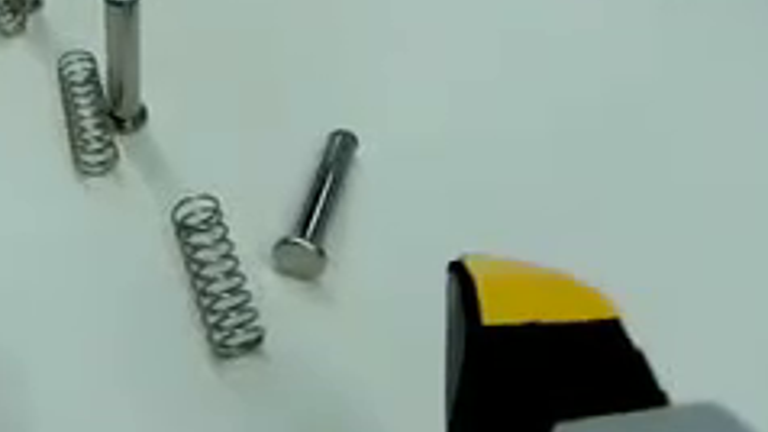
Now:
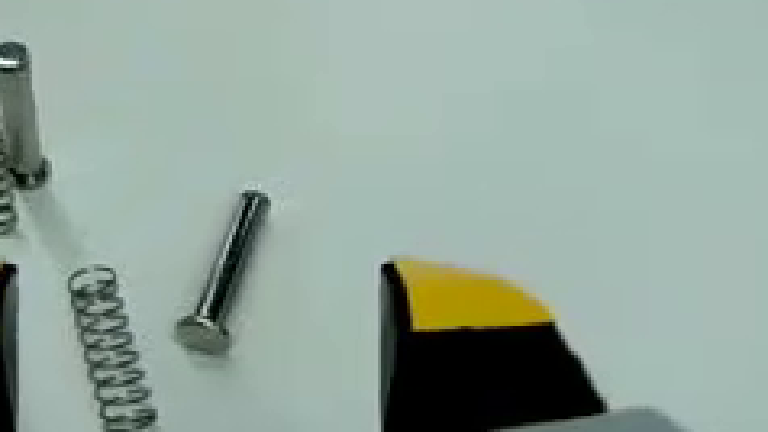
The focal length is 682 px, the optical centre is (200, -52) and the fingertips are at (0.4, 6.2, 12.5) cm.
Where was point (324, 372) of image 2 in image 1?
[402, 324]
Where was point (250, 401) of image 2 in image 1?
[348, 326]
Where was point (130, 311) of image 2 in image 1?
[235, 238]
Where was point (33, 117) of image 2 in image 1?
[136, 60]
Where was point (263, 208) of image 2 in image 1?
[351, 145]
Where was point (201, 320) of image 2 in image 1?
[301, 242]
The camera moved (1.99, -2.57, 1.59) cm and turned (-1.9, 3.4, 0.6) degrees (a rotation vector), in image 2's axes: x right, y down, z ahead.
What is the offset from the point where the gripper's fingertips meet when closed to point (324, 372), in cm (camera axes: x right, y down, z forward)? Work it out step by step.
Match in image 1: (402, 324)
Lens distortion: too large to triangulate
Depth by eye: about 17.0 cm
Right of the camera: about 3.6 cm
Down from the camera: about 12.5 cm
From the fingertips = (right, down, depth) - fingertips = (3.6, 12.5, 17.0) - (0.4, 6.2, 12.5) = (3.2, 6.3, 4.5) cm
Between the fingers? no
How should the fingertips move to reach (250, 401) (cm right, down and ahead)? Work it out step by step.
Match in image 1: (348, 326)
Lens distortion: too large to triangulate
Depth by eye: about 16.2 cm
Right of the camera: about 1.4 cm
Down from the camera: about 12.8 cm
From the fingertips = (right, down, depth) - fingertips = (1.4, 12.8, 16.2) - (0.4, 6.2, 12.5) = (1.0, 6.6, 3.7) cm
Between the fingers? no
